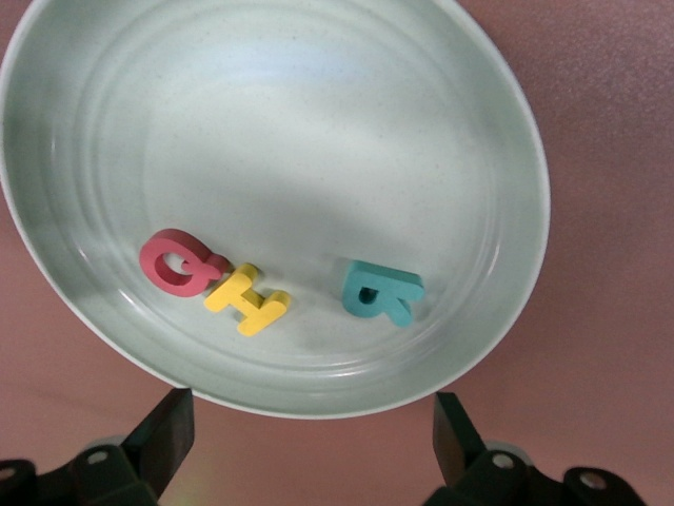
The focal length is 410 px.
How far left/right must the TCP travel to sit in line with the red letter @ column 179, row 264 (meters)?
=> left 0.06
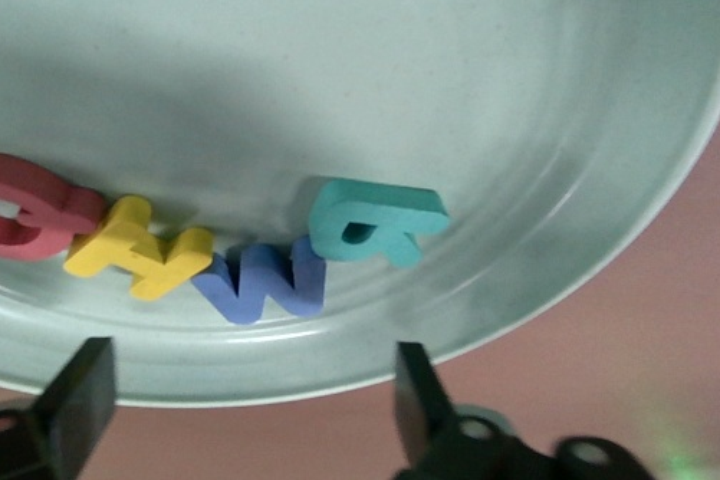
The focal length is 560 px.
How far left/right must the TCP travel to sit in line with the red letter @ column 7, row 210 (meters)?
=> left 0.06
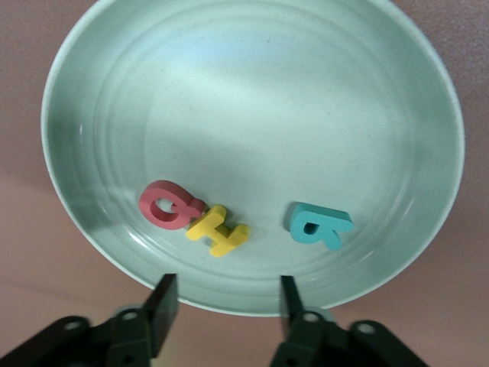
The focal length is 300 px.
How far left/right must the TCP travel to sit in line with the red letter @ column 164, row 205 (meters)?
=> left 0.04
